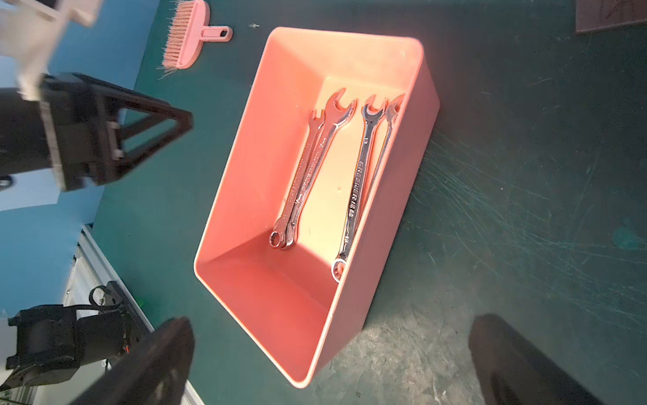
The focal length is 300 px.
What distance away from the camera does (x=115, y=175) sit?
231mm

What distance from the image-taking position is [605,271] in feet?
0.631

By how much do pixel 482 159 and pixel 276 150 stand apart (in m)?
0.195

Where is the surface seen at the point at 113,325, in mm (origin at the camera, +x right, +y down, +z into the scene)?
(-333, 179, 489)

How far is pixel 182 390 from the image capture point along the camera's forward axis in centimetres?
9.7

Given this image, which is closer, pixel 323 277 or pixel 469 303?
pixel 469 303

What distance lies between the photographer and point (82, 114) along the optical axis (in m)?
0.211

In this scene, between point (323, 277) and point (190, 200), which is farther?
point (190, 200)

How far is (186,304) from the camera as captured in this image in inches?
17.21

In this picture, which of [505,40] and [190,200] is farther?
[190,200]

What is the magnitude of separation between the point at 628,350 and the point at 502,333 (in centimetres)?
16.9

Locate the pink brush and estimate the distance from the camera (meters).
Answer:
(188, 33), 0.504 meters

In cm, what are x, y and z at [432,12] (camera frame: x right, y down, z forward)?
(10.2, -16.7, 26.7)

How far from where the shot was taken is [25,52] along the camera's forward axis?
192mm

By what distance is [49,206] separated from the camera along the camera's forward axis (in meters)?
0.622

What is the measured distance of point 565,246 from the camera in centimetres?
20.4

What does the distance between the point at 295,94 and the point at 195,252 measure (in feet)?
0.877

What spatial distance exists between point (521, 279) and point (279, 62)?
0.857 ft
